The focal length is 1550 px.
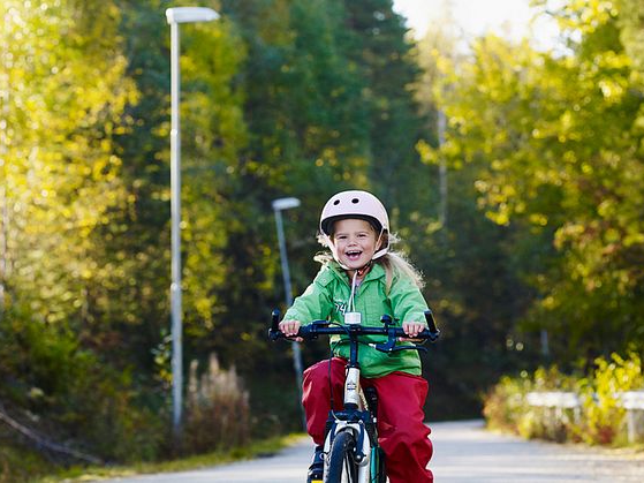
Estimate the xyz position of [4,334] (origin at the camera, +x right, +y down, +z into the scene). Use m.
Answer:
(-4.10, 1.20, 19.96)

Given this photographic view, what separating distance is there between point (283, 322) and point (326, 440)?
0.58 m

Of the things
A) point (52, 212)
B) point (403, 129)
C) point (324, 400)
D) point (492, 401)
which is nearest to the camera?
point (324, 400)

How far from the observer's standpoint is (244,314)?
48519 millimetres

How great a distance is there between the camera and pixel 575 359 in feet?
105

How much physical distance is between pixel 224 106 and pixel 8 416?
94.0ft

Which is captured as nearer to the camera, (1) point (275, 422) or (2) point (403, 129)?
(1) point (275, 422)

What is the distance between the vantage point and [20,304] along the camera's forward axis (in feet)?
70.6

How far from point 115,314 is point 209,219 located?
6989mm

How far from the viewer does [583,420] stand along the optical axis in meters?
22.6

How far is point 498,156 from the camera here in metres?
32.7

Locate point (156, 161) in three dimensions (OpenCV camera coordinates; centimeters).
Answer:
(-430, -206, 4020)

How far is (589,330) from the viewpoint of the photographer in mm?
29091

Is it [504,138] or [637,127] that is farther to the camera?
[504,138]

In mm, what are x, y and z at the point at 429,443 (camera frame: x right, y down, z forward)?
(487, 917, 7054)

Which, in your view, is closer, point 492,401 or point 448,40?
point 492,401

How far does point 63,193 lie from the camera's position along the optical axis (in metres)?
31.8

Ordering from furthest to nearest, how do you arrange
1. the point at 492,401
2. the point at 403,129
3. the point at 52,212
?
the point at 403,129 → the point at 492,401 → the point at 52,212

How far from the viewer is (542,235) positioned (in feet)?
175

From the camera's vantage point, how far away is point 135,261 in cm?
3641

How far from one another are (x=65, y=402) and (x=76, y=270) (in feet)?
37.5

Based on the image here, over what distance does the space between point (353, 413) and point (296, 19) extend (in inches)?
1901

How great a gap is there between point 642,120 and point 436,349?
43961 mm
